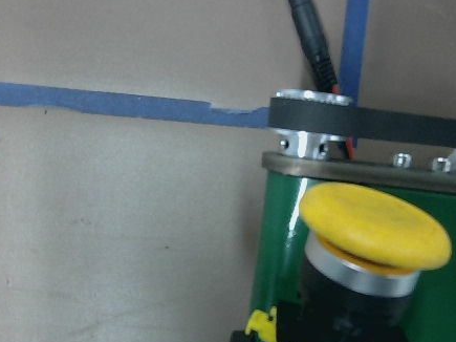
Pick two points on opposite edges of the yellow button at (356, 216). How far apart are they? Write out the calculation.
True size ≈ 4.3 cm
Edges: (309, 191), (444, 264)
Apparent size = √((444 - 309)² + (264 - 191)²) = 153 px
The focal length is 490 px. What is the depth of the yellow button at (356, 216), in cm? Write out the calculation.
Depth = focal length × true size / apparent size = 490 × 4.3 / 153 = 13.8 cm
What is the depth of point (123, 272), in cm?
23.2
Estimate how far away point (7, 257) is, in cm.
22.8
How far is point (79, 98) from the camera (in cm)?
21.8
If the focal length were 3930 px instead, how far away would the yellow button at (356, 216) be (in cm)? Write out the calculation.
Depth = focal length × true size / apparent size = 3930 × 4.3 / 153 = 110.5 cm
